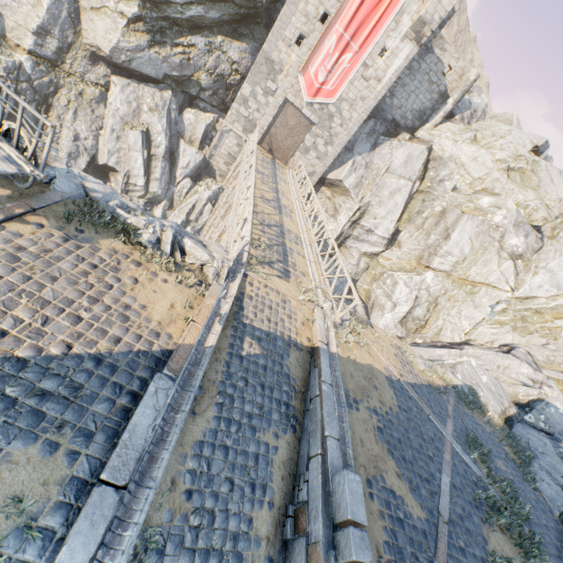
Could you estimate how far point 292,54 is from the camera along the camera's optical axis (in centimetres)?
1980

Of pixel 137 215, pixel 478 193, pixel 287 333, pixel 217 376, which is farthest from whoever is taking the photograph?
pixel 478 193

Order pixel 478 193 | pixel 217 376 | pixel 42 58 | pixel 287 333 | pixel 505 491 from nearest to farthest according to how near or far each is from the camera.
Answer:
1. pixel 217 376
2. pixel 287 333
3. pixel 505 491
4. pixel 42 58
5. pixel 478 193

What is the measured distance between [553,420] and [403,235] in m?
16.0

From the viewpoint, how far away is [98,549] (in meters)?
3.05

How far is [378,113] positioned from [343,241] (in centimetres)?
1158

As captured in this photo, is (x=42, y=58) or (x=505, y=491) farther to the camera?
(x=42, y=58)

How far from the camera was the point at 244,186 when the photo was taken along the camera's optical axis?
1292 centimetres

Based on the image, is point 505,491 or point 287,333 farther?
point 505,491

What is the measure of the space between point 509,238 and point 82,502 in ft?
90.0

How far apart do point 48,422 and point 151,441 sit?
1.30m

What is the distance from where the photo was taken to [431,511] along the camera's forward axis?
664cm

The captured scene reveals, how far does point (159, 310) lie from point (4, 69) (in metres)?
21.8

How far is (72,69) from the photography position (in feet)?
61.8

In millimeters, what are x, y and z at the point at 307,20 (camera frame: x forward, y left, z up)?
(18750, -1729, 17373)

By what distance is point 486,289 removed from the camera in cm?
2077

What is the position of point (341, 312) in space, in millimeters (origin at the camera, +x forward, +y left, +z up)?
(9695, -2075, -1076)

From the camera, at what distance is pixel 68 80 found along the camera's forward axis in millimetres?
18672

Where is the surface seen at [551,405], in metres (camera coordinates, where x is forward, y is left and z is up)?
(14.75, -14.13, -6.48)

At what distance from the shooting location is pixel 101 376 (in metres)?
4.36

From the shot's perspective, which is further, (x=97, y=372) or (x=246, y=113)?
(x=246, y=113)

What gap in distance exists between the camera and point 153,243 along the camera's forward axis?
6973mm

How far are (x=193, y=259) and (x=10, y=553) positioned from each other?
19.3ft
